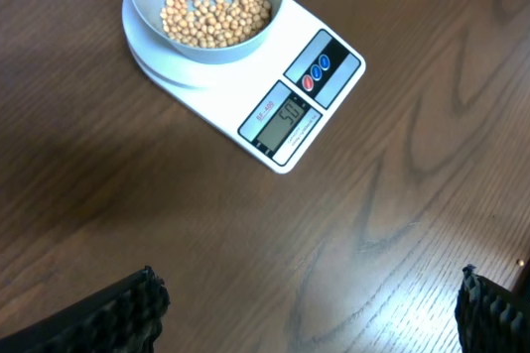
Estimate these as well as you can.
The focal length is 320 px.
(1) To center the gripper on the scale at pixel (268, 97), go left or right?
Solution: left
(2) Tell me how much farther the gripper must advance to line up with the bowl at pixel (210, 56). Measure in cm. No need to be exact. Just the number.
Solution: 20
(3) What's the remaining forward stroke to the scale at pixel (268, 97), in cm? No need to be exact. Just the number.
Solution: 24
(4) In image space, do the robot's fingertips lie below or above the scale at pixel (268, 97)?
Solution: below
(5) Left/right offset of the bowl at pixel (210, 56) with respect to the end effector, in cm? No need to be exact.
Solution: left 8
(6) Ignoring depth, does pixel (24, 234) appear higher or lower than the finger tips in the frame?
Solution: higher
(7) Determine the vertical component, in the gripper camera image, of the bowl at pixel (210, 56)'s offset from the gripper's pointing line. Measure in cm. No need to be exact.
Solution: up 5
